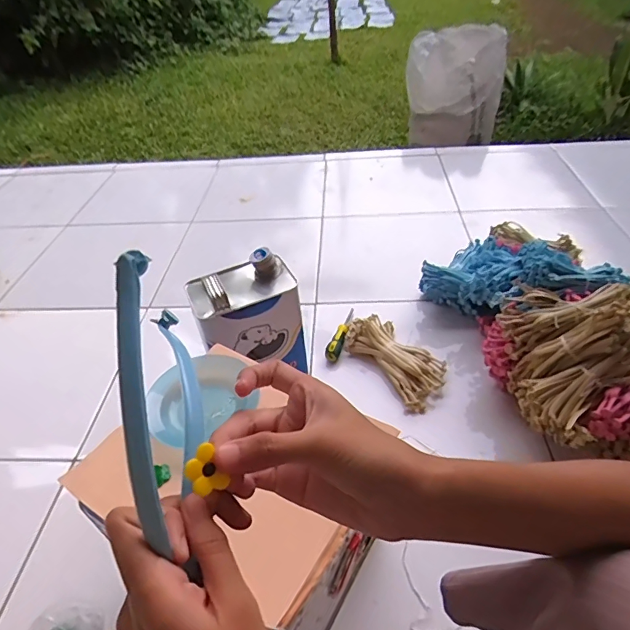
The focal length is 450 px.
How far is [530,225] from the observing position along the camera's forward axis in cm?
130.7

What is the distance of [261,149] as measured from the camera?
7.109 ft

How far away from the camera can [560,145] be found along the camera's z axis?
4.695 ft

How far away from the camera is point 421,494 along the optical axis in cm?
22.8

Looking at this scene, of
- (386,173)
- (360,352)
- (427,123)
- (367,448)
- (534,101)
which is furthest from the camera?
(534,101)

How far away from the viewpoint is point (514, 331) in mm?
722

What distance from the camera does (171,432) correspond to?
1.670 feet

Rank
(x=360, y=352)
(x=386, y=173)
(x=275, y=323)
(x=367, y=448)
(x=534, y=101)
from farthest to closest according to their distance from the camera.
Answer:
(x=534, y=101), (x=386, y=173), (x=360, y=352), (x=275, y=323), (x=367, y=448)

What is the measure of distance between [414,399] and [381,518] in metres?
0.579

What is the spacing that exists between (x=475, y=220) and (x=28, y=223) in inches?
50.59

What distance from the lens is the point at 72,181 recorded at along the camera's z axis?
150.6 centimetres

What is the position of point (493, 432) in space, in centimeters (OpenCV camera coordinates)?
(32.1, 21.1, 81.9)

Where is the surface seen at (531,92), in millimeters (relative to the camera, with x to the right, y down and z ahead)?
(1052, -1078, 2205)

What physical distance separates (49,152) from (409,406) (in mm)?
2249

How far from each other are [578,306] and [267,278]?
1.611 ft

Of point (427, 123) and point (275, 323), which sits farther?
point (427, 123)

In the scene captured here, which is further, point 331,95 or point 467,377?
point 331,95

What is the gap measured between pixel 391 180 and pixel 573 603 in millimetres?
1445

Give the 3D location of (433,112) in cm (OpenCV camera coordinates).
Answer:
(43.4, -74.1, 166.7)

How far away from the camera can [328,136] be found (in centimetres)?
226.6

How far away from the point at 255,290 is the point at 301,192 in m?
0.952

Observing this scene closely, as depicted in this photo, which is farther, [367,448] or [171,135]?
[171,135]

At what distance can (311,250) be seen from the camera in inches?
54.15
